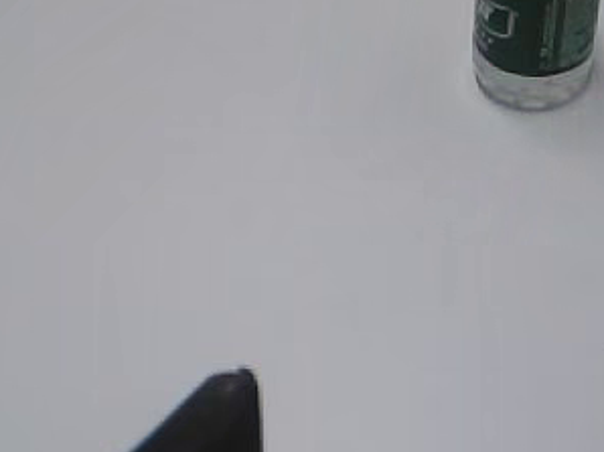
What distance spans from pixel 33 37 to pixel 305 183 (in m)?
0.179

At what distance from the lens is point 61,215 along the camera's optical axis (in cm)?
45.9

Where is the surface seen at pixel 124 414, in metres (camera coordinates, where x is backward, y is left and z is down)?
(-0.393, 0.066, 0.071)

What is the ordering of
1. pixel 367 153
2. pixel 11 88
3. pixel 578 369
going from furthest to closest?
pixel 11 88 > pixel 367 153 > pixel 578 369

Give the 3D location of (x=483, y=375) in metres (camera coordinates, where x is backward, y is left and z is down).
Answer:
(-0.385, -0.070, 0.058)

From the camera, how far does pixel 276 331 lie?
0.408 m

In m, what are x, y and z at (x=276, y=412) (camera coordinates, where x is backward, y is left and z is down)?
(-0.386, 0.009, 0.071)

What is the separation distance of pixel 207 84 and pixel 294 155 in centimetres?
6.7

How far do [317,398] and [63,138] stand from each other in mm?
188

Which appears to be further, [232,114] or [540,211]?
[232,114]

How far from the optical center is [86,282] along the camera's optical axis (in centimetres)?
43.4

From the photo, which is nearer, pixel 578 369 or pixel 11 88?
pixel 578 369

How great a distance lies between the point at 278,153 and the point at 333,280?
7.8 centimetres

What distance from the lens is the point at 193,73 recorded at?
1.664 ft

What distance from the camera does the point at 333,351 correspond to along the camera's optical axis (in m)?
0.399

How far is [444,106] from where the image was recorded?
476 mm

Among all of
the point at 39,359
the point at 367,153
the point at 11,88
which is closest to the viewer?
the point at 39,359

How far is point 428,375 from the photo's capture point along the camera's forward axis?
0.388 meters

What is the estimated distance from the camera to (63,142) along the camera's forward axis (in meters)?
0.486

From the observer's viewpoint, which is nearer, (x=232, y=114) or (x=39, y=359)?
(x=39, y=359)

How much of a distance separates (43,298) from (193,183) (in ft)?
0.266

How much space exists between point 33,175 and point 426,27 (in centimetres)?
20.6

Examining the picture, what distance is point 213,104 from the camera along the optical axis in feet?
1.616
